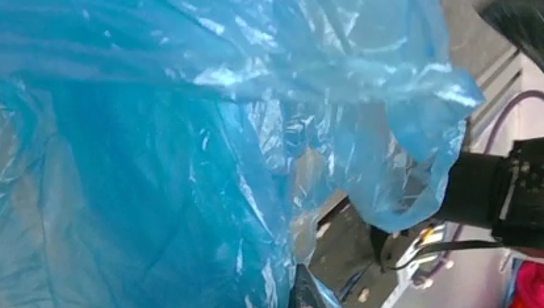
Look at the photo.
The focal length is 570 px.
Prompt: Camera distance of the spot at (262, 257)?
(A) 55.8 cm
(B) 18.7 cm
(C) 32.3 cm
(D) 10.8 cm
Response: (D) 10.8 cm

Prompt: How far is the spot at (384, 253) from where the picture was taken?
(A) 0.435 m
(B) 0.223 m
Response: (A) 0.435 m

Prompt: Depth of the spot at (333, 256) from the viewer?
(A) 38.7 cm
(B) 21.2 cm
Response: (A) 38.7 cm

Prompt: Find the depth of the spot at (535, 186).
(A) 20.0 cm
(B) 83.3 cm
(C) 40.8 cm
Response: (C) 40.8 cm

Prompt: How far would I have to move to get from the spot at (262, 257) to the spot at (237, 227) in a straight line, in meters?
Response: 0.008 m

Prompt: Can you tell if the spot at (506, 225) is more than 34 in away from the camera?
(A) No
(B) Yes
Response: (A) No

